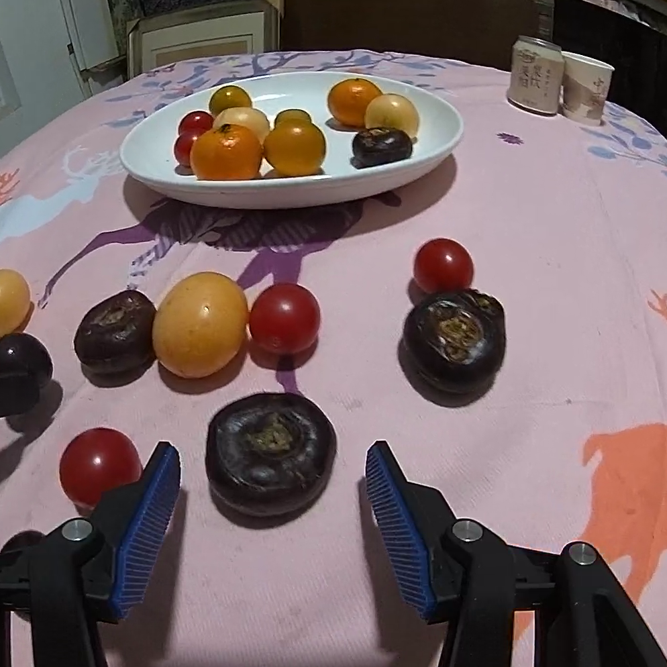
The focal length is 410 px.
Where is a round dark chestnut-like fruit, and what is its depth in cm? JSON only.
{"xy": [270, 453], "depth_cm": 12.4}
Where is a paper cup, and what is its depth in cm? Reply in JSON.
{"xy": [579, 92], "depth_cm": 31.6}
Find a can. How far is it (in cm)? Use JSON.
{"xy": [538, 62], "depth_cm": 30.8}
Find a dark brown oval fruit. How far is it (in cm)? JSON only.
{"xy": [113, 338], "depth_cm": 16.4}
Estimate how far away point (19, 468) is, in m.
0.150
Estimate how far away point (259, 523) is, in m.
0.129
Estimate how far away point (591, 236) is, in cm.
20.3
